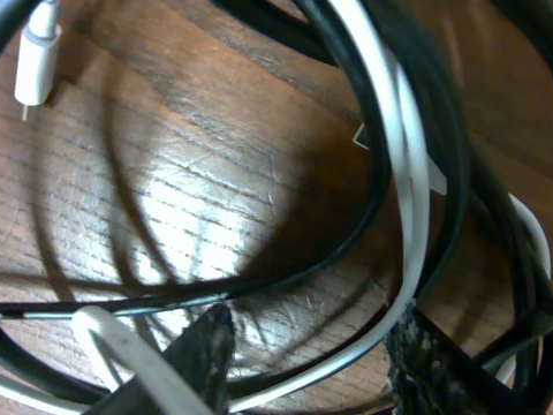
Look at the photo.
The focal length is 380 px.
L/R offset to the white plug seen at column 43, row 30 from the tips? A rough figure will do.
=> Left: 6 cm
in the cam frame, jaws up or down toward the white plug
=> Up
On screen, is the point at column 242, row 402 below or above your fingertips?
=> Below
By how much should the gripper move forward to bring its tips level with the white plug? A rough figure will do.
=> 2 cm
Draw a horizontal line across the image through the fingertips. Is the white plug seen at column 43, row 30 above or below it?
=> Above
